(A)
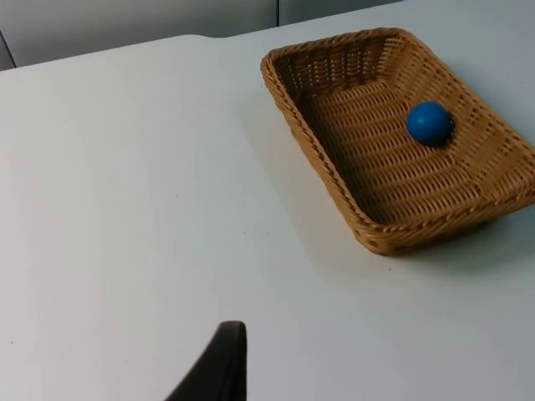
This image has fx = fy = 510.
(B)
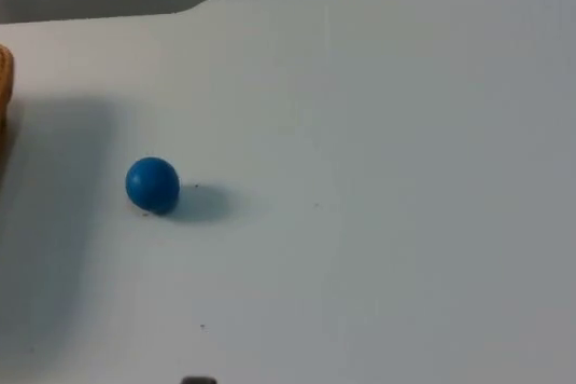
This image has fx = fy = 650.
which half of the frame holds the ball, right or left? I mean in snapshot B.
left
